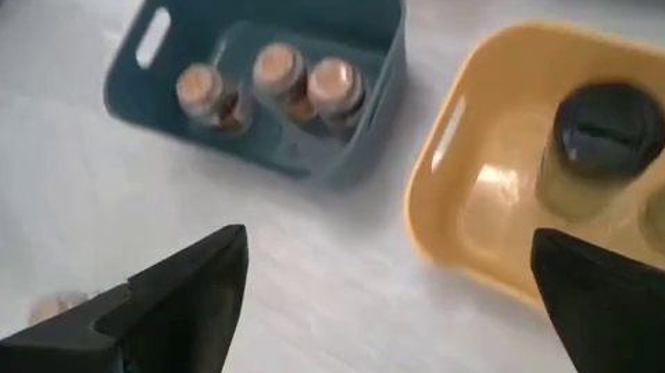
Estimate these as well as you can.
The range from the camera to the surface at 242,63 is 390 millimetres.
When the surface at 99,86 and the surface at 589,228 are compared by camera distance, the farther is the surface at 99,86.
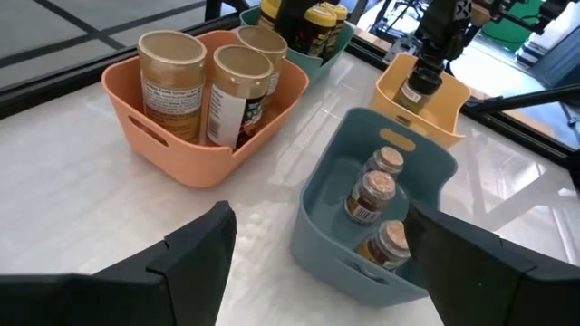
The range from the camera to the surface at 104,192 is 275 millimetres.
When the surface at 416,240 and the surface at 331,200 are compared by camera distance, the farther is the surface at 331,200.
